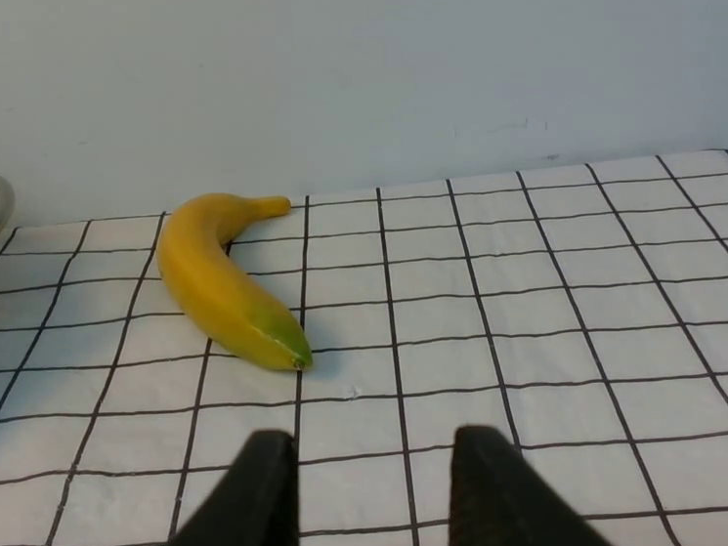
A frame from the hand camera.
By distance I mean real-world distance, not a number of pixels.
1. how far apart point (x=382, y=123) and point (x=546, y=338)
0.179 m
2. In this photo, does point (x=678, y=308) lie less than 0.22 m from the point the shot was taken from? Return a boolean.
False
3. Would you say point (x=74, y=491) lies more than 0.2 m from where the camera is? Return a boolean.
True
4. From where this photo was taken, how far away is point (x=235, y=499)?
0.094 m
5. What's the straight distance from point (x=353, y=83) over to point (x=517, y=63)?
0.091 m
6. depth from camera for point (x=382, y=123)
0.506 m
